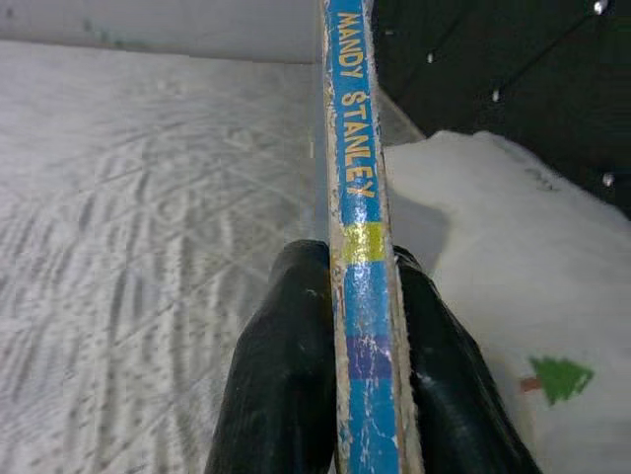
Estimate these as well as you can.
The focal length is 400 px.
Camera-wise, the surface at (168, 290) or the surface at (253, 103), which is closer? the surface at (168, 290)
For this photo, is the surface at (259, 101) or the surface at (610, 360) closer to the camera? the surface at (610, 360)
The surface at (504, 222) or the surface at (147, 101): which one is farther away from the camera? the surface at (147, 101)
